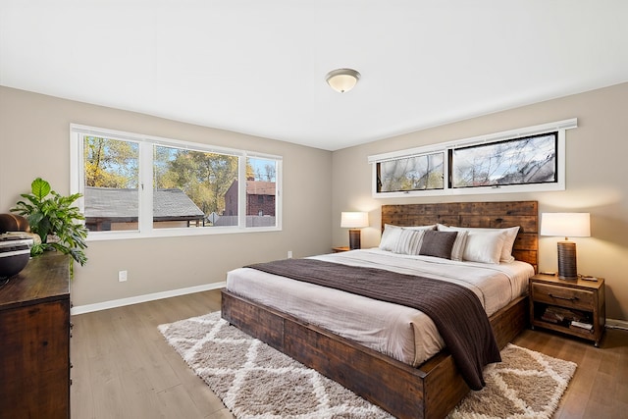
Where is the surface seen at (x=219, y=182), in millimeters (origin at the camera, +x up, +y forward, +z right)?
(412, 4613, -1421)

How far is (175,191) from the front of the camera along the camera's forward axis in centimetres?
418

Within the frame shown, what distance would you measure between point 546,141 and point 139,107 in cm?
463

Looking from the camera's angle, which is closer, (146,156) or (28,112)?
(28,112)

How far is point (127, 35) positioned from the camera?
2.19 meters

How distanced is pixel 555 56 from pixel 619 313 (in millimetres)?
2507

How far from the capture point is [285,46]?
2.32m

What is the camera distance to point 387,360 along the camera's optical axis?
5.65 ft

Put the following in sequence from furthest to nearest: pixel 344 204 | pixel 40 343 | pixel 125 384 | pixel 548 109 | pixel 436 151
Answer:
pixel 344 204
pixel 436 151
pixel 548 109
pixel 125 384
pixel 40 343

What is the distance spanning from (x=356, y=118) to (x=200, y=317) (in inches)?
119

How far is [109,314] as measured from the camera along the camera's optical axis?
3.37 metres

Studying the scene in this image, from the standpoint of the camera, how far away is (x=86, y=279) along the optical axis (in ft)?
11.2

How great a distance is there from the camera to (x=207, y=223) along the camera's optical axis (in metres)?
4.48

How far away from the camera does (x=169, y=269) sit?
13.3ft

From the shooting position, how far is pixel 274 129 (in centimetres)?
452

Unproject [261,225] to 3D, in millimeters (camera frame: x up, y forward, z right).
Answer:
(-258, 5047, -862)

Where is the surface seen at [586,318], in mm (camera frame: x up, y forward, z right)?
(-985, 2779, 2461)

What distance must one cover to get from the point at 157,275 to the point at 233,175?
5.79ft

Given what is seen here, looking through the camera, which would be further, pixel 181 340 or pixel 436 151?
pixel 436 151

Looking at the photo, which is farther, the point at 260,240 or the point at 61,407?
the point at 260,240

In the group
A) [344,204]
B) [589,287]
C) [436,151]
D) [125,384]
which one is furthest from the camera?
[344,204]

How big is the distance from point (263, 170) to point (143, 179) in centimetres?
180

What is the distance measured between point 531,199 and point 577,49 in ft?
5.43
